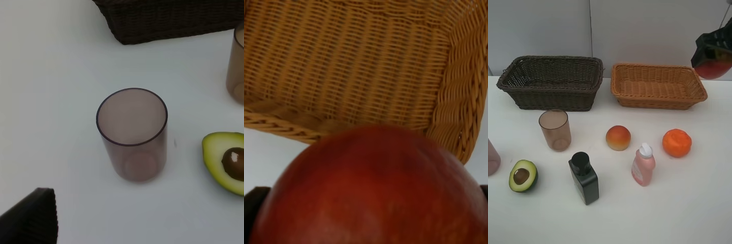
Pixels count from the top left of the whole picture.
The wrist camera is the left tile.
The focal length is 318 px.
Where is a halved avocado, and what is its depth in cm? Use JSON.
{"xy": [240, 162], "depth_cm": 34.1}
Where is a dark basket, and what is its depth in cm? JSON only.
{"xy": [188, 13], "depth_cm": 48.1}
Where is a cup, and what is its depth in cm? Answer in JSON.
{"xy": [132, 133], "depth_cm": 39.5}
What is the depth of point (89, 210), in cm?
36.8
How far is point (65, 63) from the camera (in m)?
0.507
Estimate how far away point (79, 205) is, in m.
0.372
